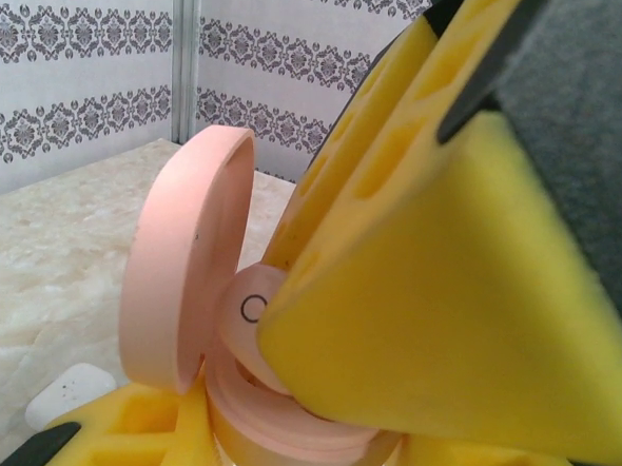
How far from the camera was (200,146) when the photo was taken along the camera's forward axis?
67 mm

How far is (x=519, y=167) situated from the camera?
0.099 ft

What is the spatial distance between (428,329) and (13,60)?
689mm

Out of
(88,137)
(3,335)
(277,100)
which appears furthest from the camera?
(277,100)

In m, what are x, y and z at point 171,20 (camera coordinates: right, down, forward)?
(-0.265, -0.403, 0.775)

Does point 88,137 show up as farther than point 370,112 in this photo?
Yes

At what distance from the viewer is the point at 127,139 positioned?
2.547 ft

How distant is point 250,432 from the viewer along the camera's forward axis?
0.209 feet

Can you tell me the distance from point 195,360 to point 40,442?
24mm

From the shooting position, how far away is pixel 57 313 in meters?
0.407

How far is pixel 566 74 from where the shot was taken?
3.0 centimetres

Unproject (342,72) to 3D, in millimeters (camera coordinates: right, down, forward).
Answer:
(55, -286, 734)

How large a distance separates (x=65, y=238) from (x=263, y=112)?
0.453 m

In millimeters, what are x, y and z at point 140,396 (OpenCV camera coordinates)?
(-28, 27, 67)

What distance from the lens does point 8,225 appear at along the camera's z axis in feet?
1.684

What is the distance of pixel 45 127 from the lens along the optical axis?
2.015 ft

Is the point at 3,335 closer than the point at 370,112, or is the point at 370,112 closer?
the point at 370,112

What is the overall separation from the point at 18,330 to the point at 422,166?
45.7 centimetres

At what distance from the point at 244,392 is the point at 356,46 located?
28.82 inches

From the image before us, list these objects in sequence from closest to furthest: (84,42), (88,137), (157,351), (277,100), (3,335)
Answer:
(157,351)
(3,335)
(84,42)
(88,137)
(277,100)

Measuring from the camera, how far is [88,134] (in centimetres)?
69.0

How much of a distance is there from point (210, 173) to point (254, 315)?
2.3 cm
